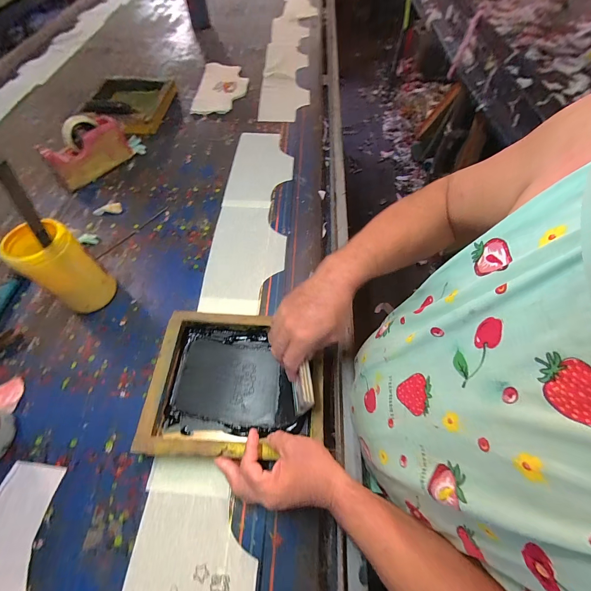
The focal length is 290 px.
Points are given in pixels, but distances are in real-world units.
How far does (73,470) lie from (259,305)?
38.4cm

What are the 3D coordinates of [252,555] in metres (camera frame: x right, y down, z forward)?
(-0.057, 0.344, 0.389)

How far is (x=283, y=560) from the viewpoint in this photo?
38.9cm

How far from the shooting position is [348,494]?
0.349 metres

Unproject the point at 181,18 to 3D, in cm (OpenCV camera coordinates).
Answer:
(-53.1, -129.3, 137.2)

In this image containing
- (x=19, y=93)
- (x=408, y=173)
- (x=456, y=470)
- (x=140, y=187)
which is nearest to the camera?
(x=456, y=470)

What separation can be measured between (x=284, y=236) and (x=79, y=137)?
1.877 feet

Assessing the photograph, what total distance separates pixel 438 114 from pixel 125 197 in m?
1.767

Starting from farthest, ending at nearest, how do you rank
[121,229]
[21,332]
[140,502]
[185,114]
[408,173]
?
[408,173] → [185,114] → [121,229] → [21,332] → [140,502]

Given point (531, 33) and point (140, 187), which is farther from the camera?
point (531, 33)

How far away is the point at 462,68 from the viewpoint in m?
1.310

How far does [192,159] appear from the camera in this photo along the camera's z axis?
2.716 ft

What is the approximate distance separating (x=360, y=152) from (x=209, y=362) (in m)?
2.218

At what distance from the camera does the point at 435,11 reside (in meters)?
1.606

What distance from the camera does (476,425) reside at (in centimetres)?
24.9

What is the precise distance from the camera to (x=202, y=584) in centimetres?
37.3

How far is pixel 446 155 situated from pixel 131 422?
1.893 m

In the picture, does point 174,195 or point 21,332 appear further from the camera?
point 174,195

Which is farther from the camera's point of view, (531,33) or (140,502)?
(531,33)

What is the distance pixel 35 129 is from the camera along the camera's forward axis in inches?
35.17

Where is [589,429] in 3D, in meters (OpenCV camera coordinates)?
(0.180, 0.082, 0.180)

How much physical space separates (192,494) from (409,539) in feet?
0.949

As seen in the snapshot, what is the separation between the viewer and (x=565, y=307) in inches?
8.13
